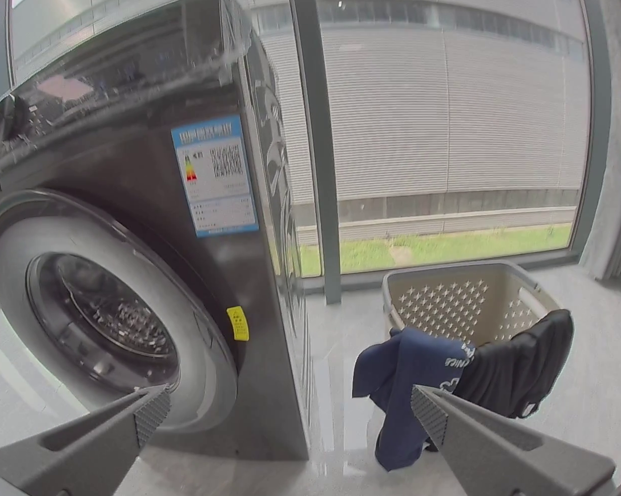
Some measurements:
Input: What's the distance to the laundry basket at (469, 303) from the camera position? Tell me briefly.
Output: About 66.6 centimeters from the camera.
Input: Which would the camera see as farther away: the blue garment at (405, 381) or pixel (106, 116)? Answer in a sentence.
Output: That's the blue garment at (405, 381).
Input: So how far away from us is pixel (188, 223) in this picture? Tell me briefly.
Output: Around 25.0 centimeters.
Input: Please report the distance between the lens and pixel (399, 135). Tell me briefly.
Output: Close to 97.6 centimeters.
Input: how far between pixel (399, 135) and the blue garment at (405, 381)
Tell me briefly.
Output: Around 89.6 centimeters.
